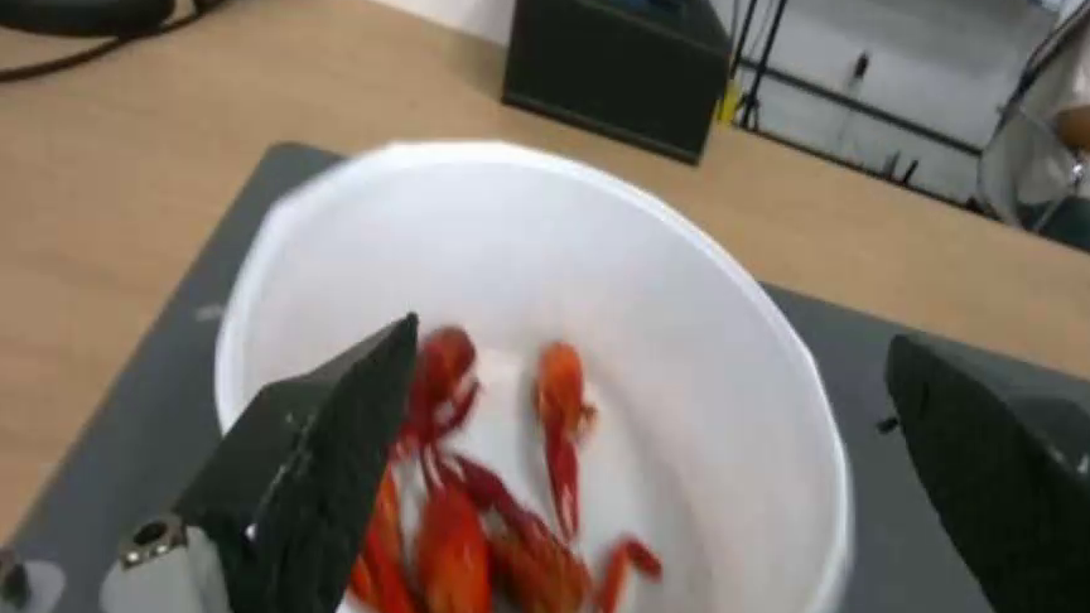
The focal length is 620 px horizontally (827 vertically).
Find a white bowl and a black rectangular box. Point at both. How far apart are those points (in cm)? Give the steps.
White bowl: pixel (714, 457), depth ≈ 30.4 cm
Black rectangular box: pixel (613, 57), depth ≈ 55.5 cm
Offset across the image ≈ 24.5 cm
Depth offset = 55.5 - 30.4 = 25.1 cm
Total distance = sqrt(offset across the image^2 + depth offset^2) = sqrt(24.5^2 + 25.1^2) = 35.1 cm
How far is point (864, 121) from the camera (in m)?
3.11
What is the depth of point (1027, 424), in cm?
9.1
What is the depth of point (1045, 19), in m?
2.91
